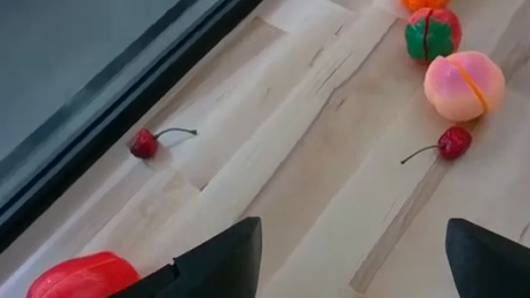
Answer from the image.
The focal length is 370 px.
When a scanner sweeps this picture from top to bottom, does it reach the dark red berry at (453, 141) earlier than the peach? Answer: No.
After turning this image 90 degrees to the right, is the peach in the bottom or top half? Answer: Bottom.
